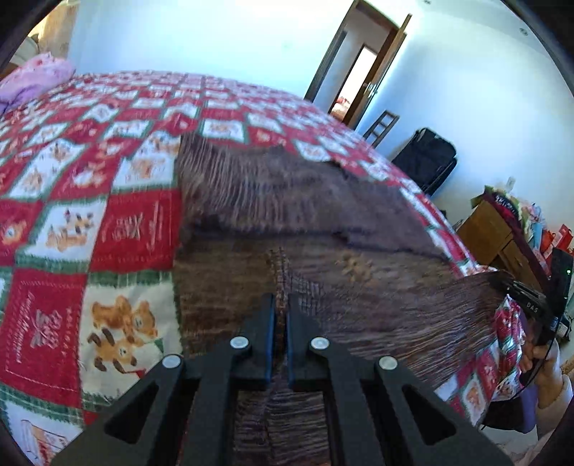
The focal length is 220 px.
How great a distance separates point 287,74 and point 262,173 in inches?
84.83

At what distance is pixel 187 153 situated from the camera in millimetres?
216

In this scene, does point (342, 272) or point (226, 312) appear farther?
point (342, 272)

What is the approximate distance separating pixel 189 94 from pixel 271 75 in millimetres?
1713

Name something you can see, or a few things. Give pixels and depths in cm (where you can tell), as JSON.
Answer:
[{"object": "wooden cabinet", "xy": [491, 229]}, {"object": "brown knitted garment", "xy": [304, 222], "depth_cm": 21.0}]

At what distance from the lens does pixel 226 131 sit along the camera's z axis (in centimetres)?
32.0

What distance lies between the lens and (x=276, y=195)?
22.4cm

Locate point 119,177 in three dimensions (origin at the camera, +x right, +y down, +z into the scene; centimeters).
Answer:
(-16.7, -6.7, 17.5)

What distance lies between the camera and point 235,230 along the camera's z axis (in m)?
0.17

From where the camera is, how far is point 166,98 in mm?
398

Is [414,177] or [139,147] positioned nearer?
[139,147]

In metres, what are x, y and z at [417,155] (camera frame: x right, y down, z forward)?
(1.298, -0.825, 1.653)

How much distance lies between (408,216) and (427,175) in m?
1.69

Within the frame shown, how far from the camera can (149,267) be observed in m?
0.13

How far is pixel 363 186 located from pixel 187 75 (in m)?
0.99

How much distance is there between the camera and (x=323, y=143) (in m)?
0.48

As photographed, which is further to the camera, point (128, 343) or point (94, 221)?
point (94, 221)

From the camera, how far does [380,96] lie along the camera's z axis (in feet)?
6.94
